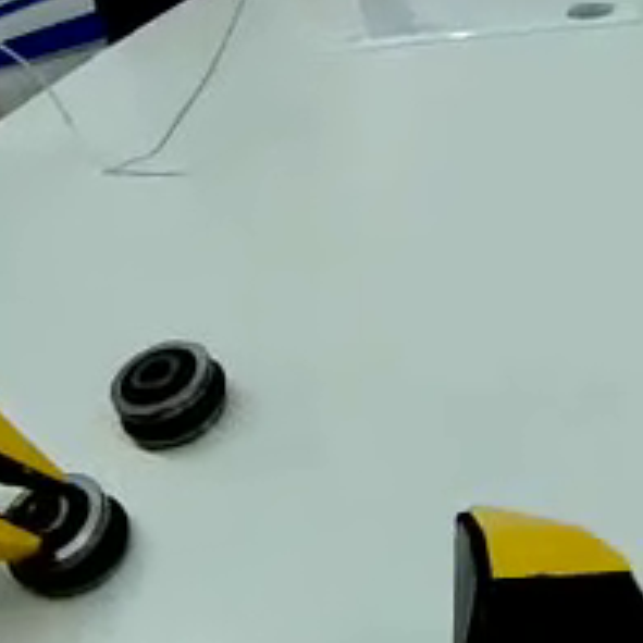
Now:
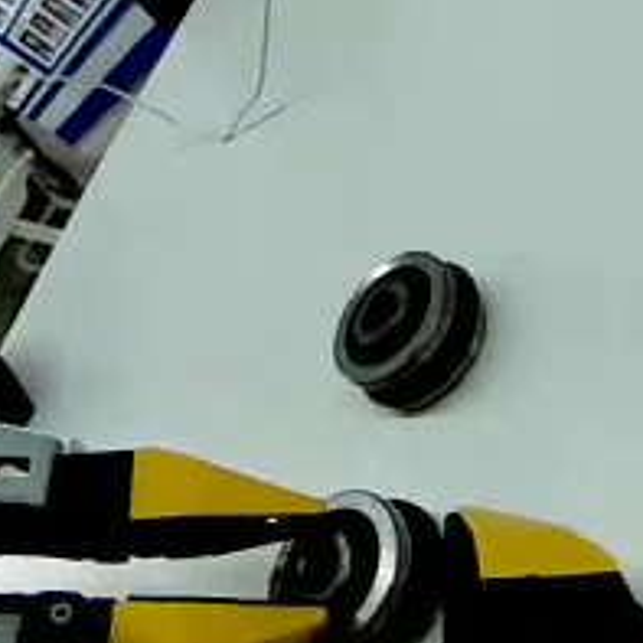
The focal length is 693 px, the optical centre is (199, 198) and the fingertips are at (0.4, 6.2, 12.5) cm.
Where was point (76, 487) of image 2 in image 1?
out of view
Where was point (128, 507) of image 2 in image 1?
out of view
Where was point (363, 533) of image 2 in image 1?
[80, 505]
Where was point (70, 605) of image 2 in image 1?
out of view
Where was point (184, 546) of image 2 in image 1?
out of view
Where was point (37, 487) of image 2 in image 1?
out of view
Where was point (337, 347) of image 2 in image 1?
[115, 381]
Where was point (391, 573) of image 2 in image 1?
[87, 537]
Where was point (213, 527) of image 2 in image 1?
out of view
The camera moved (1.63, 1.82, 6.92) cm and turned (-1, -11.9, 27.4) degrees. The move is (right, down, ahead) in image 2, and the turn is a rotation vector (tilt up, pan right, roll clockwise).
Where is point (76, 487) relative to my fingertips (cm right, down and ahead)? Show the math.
Same point in image 1: out of view, so can't triangulate
Depth ≈ 15.9 cm
Right of the camera ≈ -3.0 cm
Down from the camera ≈ 7.2 cm
Offset = (right, down, depth) - fingertips = (-3.0, 7.2, 15.9) - (0.4, 6.2, 12.5) = (-3.4, 1.0, 3.4) cm
Between the fingers? no
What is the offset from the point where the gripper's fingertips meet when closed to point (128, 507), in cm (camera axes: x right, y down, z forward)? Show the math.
Same point in image 1: out of view, so can't triangulate
Depth ≈ 15.0 cm
Right of the camera ≈ -1.7 cm
Down from the camera ≈ 7.2 cm
Offset = (right, down, depth) - fingertips = (-1.7, 7.2, 15.0) - (0.4, 6.2, 12.5) = (-2.1, 1.0, 2.5) cm
Between the fingers? no
